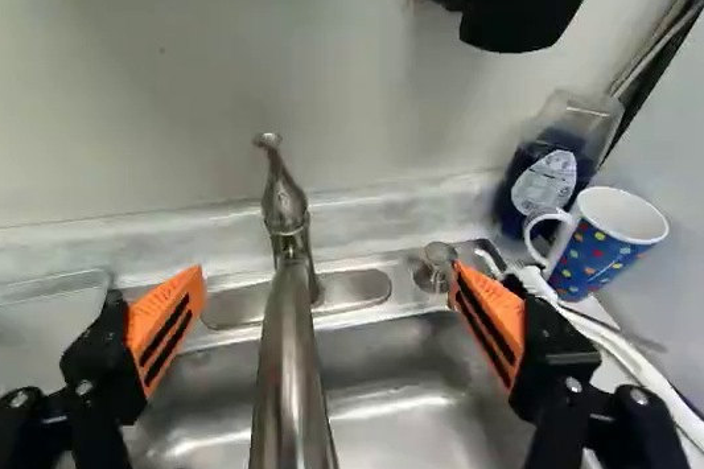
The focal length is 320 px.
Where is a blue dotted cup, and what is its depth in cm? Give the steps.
Pixel: (610, 226)
Edge pixels: (576, 204), (621, 272)
Apparent size = √((621 - 576)² + (272 - 204)²) = 82 px
Actual size ≈ 9.5 cm
Distance from the camera = focal length · actual size / apparent size = 320 · 9.5 / 82 = 37.1 cm
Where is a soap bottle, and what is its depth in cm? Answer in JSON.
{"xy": [564, 145], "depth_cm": 36.7}
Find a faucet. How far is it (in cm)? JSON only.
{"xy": [293, 467], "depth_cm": 16.3}
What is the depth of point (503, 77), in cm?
37.6
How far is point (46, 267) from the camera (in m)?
0.429
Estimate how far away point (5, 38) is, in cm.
26.8
